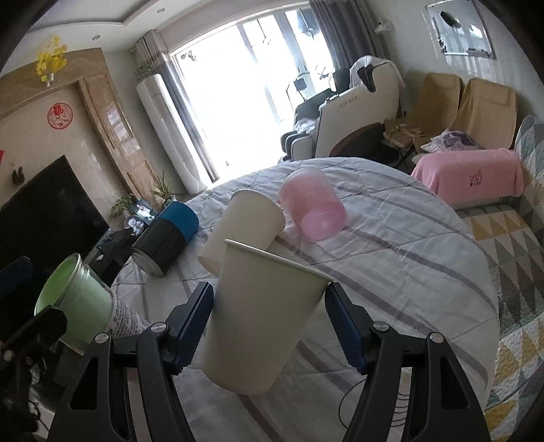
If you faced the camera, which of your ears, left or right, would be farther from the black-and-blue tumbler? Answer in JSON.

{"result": "left"}

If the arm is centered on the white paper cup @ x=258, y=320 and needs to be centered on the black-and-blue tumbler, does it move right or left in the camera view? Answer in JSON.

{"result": "left"}

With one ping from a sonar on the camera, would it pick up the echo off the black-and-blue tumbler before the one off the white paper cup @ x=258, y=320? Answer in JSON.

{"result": "no"}

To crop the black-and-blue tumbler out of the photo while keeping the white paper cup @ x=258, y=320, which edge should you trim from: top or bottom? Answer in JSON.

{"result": "top"}

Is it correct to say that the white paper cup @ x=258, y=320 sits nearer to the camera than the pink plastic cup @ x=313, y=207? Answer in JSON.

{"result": "yes"}

